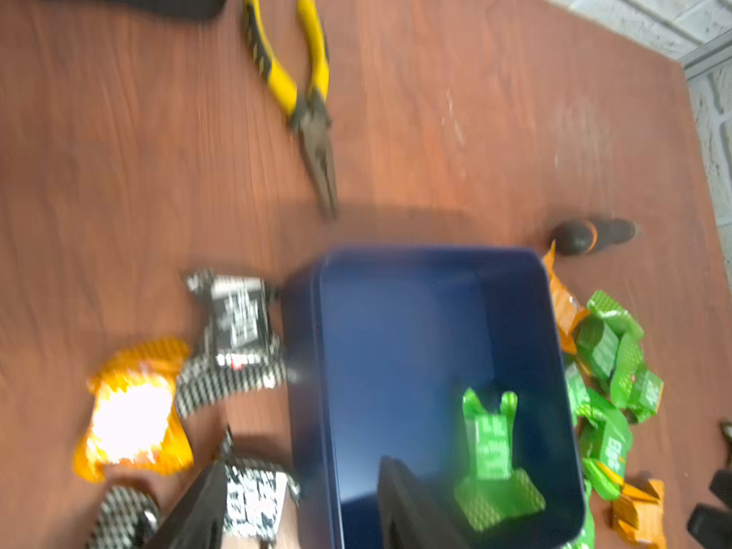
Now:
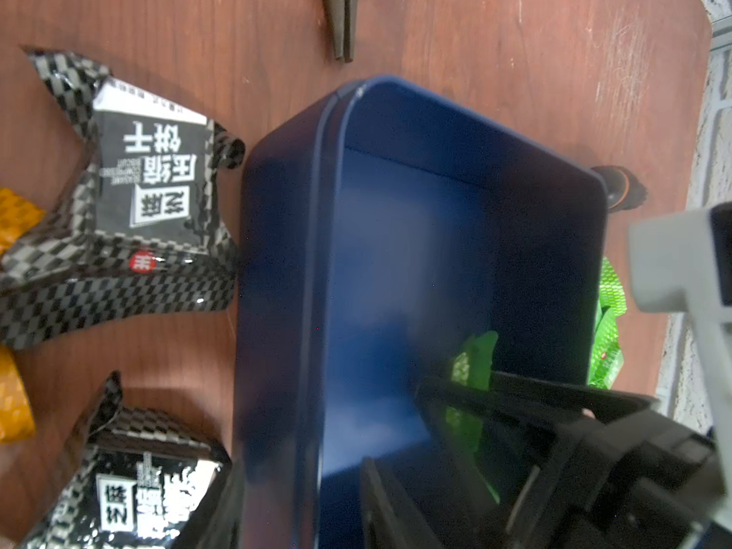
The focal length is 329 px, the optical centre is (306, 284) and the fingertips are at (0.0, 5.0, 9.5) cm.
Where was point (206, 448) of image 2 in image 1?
[280, 468]
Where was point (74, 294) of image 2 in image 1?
[206, 386]
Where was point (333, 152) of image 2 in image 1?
[318, 298]
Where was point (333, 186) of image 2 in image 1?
[321, 318]
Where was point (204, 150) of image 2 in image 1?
[261, 301]
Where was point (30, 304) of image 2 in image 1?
[189, 394]
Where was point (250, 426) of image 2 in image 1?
[300, 455]
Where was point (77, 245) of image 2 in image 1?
[208, 361]
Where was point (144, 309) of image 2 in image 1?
[239, 390]
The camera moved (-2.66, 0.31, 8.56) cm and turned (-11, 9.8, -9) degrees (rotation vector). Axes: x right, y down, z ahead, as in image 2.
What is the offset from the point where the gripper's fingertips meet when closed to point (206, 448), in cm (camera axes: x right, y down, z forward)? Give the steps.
In image 1: (280, 468)
Lens distortion: small, but non-square pixels can throw off triangulation
Estimated depth ≈ 11.8 cm
Right of the camera ≈ -3.6 cm
Down from the camera ≈ 5.5 cm
Offset = (right, down, depth) - fingertips = (-3.6, 5.5, 11.8) - (0.0, 5.0, 9.5) = (-3.6, 0.5, 2.3) cm
Between the fingers? no
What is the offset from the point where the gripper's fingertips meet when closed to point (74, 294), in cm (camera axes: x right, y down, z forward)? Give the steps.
In image 1: (206, 386)
Lens distortion: small
With the camera's turn undone = (206, 386) rotated by (11, -9.8, 9) degrees = (135, 303)
Disparity in x = 135 - 74 = 61 px
Pixels from centre = 135 - 306 = -171 px
Depth = (focal length × move right - pixels from centre × move ahead) / disparity = (329 × (-2.66) - (-171) × 8.56) / 61 = (-875.14 - (-1463.76)) / 61 = 588.62 / 61 = 9.6 cm
Right of the camera = (x - centre x) × depth / focal length = (74 - 306) × 9.6 / 329 = -6.8 cm
Down from the camera = (y - centre y) × depth / focal length = (294 - 284) × 9.6 / 329 = 0.3 cm
Offset = (right, down, depth) - fingertips = (-6.8, 0.3, 9.6) - (0.0, 5.0, 9.5) = (-6.8, -4.7, 0.1) cm
Between the fingers? no
